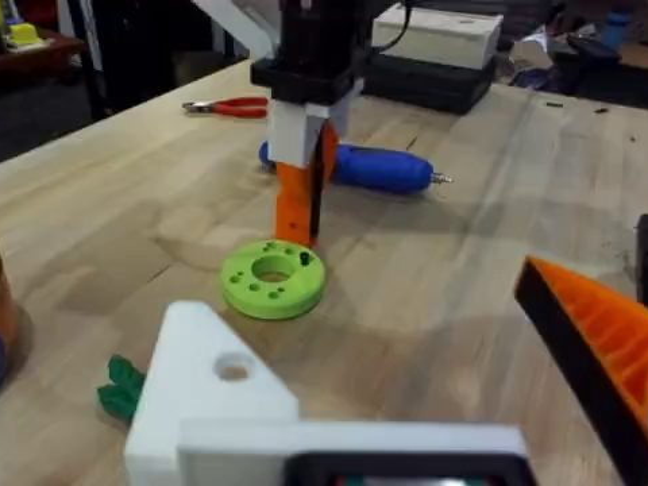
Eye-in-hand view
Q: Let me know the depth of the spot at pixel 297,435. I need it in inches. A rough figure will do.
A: Close to 4 in.
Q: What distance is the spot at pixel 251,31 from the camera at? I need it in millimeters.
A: Depth: 373 mm.
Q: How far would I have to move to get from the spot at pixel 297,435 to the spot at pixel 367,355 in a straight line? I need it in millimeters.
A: Estimated: 281 mm.
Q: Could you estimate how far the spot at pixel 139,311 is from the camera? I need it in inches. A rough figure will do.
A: I'd say 16 in.
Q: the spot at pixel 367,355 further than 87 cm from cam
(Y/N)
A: N.
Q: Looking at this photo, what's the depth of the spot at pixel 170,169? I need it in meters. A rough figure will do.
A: It's 0.60 m away.
